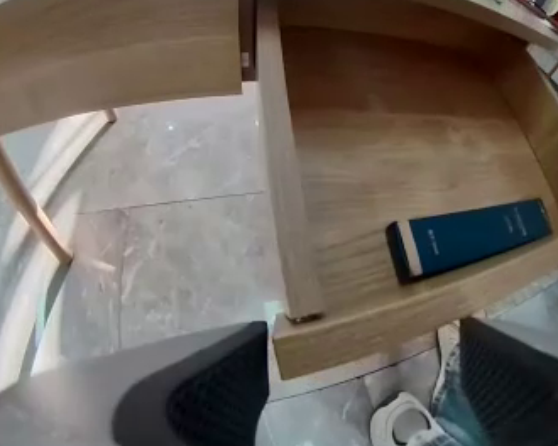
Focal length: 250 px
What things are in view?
An open wooden drawer with a slim blue box in it, a wooden table or desk edge, a wooden leg, a tiled floor, a round white object on the floor, and dark gripper fingers.
Hey, which is nearer the camera, the spot at pixel (313, 142) or the spot at pixel (310, 313)? Answer in a sentence.
When the spot at pixel (313, 142) and the spot at pixel (310, 313) are compared by distance to the camera, the closer is the spot at pixel (310, 313).
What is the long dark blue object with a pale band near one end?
A slim box
Can you tell how far the spot at pixel (408, 426) is from the camera? No need to be exact. Answer in a sentence.
In this image, the depth of the spot at pixel (408, 426) is roughly 31 cm.
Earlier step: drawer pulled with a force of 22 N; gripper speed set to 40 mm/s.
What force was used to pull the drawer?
The drawer was pulled with a force of 22 N.
How far into the scene is the spot at pixel (217, 78), counting from the camera? No need to be exact. Answer in a sentence.
From the lens, the spot at pixel (217, 78) is about 22 cm away.
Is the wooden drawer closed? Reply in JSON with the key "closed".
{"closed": false}
Range to the spot at pixel (415, 311)? No need to be exact. Answer in a sentence.
Judging by eye, the spot at pixel (415, 311) is 10 cm from the camera.
